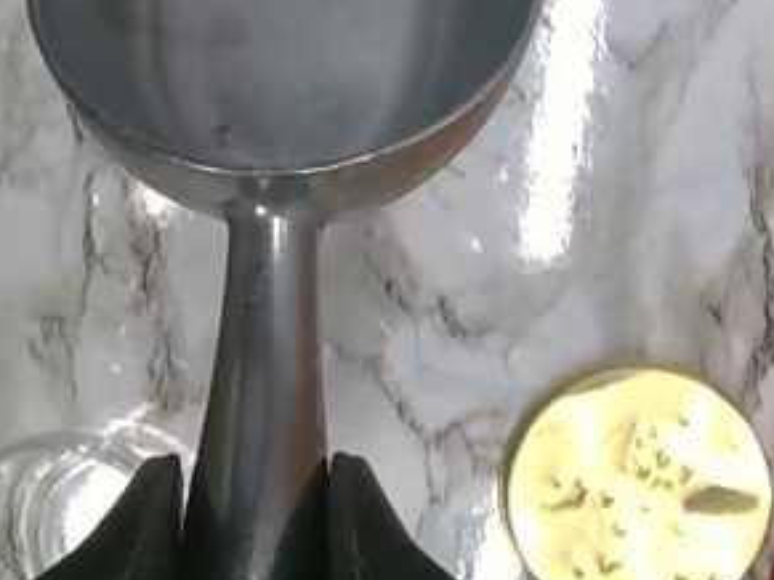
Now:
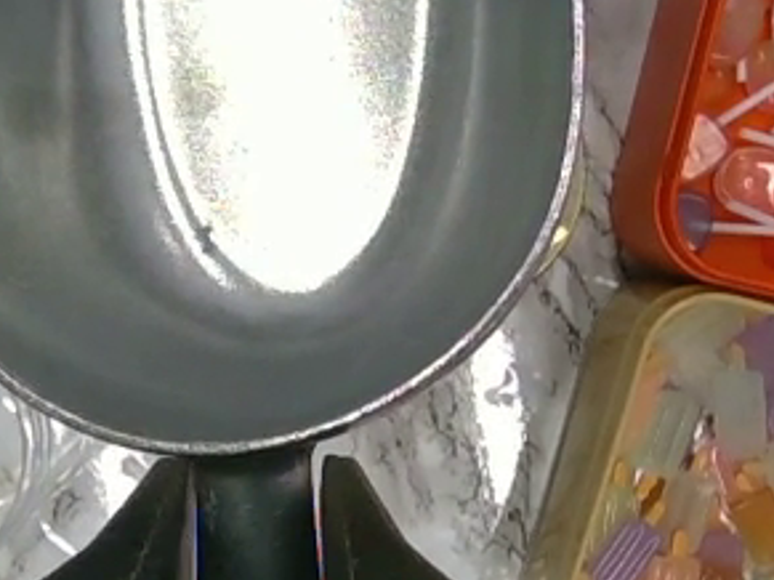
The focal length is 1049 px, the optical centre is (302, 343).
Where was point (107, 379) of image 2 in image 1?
moved
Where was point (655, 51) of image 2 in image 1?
out of view
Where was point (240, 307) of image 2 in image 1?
out of view
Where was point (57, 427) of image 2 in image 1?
out of view
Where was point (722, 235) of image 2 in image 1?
out of view
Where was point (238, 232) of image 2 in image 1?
out of view
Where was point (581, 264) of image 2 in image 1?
out of view
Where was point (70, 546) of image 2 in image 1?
out of view
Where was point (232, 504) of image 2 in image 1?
on the gripper
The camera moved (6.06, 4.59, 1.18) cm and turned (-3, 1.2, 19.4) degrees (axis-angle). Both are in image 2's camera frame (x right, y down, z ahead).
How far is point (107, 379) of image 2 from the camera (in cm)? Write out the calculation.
Match in image 1: it moved, so can't triangulate
Estimated depth ≈ 12.1 cm
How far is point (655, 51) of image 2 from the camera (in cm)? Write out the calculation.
Match in image 1: out of view, so can't triangulate
Estimated depth ≈ 31.0 cm
